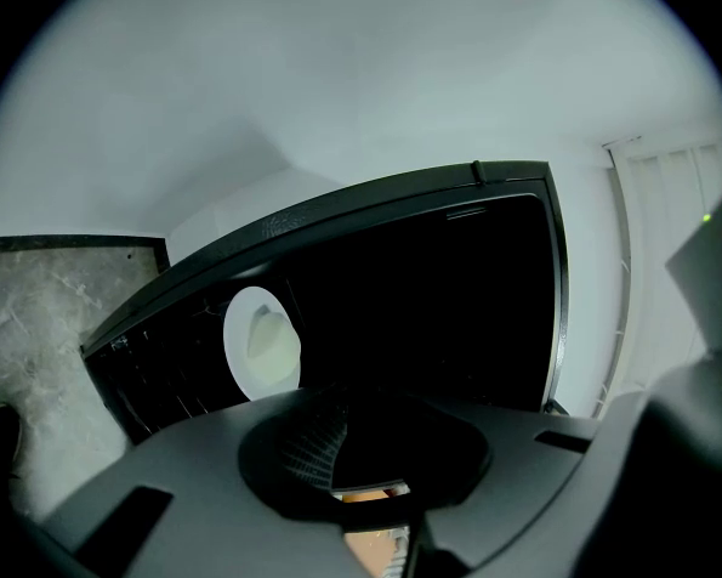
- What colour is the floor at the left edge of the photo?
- The floor there is grey.
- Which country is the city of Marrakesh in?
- Marrakesh is in Morocco.
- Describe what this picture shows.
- A wide-angle view past a dark gripper shows a white dish in a black, rimmed area, with pale walls behind and a grey floor to the left.
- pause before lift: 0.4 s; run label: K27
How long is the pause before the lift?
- 0.4 s
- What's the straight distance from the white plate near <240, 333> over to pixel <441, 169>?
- approximately 22.8 cm
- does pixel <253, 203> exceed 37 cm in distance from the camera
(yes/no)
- yes
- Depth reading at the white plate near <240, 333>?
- approximately 16.2 cm
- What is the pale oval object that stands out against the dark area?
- A white dish
